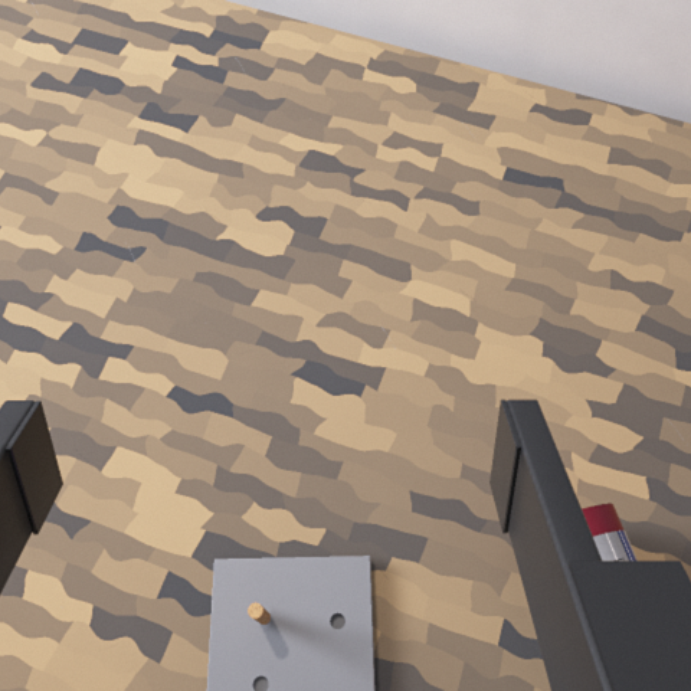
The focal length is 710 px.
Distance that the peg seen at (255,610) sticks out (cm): 4
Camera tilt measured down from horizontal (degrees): 65
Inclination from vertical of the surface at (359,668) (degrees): 90
